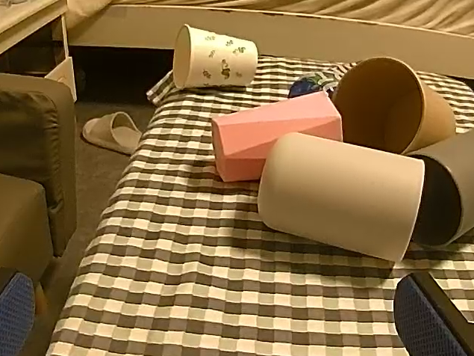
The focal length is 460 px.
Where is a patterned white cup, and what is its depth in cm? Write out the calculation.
Pixel: (207, 57)
Opposite edges: (208, 86), (221, 34)
Apparent span = √((221 - 208)² + (86 - 34)²) = 54 px
Actual span ≈ 5.8 cm
Depth = focal length · actual span / apparent span = 460 · 5.8 / 54 = 49.4 cm
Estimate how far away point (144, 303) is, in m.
0.27
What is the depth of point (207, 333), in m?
0.24
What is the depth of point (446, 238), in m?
0.28
